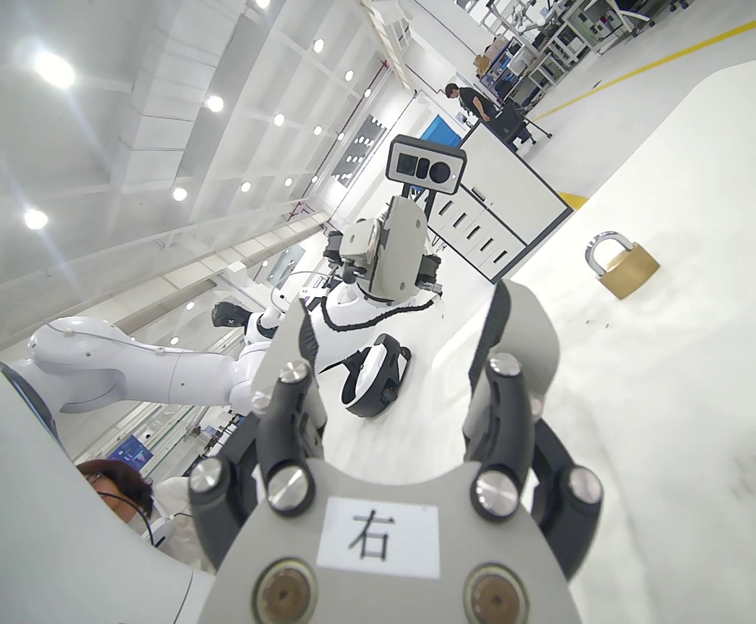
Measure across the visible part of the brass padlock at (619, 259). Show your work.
Physical size ≈ 4.4 cm
Edges: (599, 280), (636, 243)
Size in the image = √((636 - 599)² + (280 - 243)²) = 52 px
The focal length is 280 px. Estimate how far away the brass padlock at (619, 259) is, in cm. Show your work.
Depth = focal length · physical size / size in the image = 280 · 4.4 / 52 = 23.7 cm
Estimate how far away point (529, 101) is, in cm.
477.1
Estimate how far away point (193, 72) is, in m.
2.827
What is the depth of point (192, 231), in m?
4.270
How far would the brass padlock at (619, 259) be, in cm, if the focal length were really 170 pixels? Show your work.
Depth = focal length · physical size / size in the image = 170 · 4.4 / 52 = 14.4 cm
